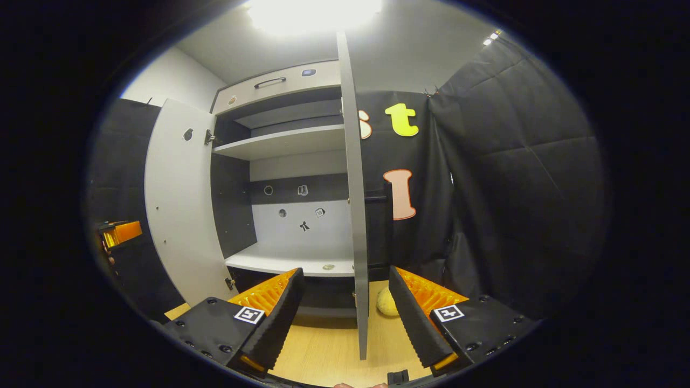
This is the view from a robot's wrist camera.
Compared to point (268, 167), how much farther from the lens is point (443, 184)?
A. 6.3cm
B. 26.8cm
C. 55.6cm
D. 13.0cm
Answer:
B.
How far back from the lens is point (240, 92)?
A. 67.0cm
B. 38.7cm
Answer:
B.
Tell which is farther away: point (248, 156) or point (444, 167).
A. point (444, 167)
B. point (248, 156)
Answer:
A.
